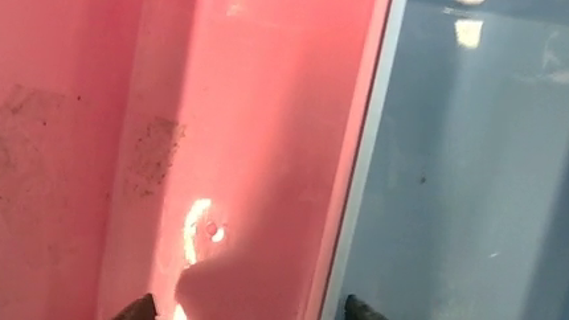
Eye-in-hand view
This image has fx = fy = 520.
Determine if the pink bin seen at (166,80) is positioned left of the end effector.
Yes.

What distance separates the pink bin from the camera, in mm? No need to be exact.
Approx. 158 millimetres.

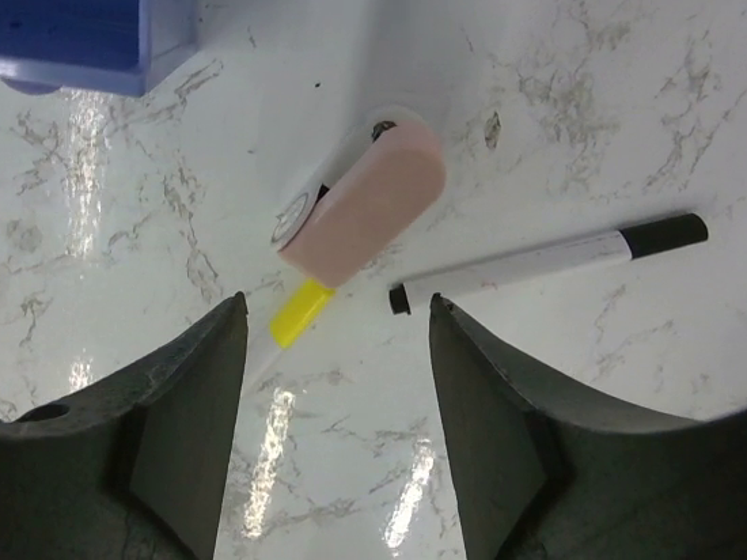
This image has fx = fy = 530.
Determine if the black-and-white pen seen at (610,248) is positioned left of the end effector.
No.

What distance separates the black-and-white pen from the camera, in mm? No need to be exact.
Approx. 200 millimetres.

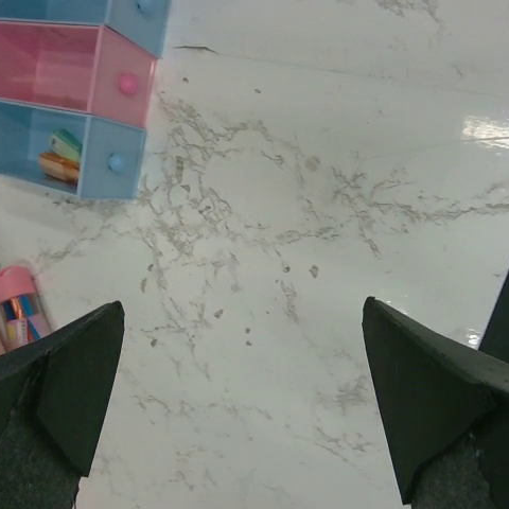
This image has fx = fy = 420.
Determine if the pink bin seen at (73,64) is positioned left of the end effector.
Yes.

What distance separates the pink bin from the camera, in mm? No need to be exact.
Approx. 455 millimetres.

